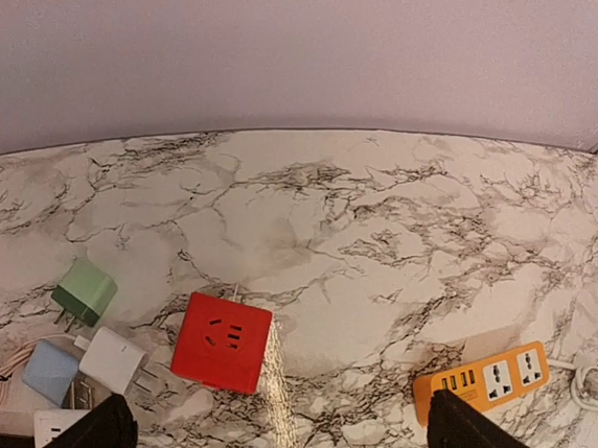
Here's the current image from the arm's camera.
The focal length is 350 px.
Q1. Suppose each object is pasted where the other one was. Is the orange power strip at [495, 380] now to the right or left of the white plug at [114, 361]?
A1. left

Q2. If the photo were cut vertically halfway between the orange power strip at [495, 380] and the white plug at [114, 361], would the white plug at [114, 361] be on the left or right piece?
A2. left

